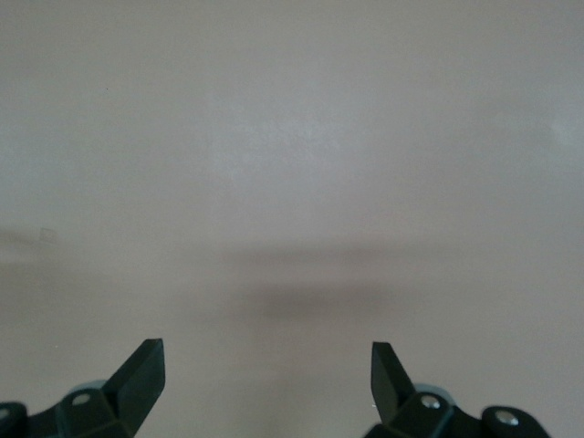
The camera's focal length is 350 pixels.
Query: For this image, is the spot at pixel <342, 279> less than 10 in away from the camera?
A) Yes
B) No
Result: B)
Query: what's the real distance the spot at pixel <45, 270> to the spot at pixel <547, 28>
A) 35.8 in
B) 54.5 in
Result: A)
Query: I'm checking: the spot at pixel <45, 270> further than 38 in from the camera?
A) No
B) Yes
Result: A)
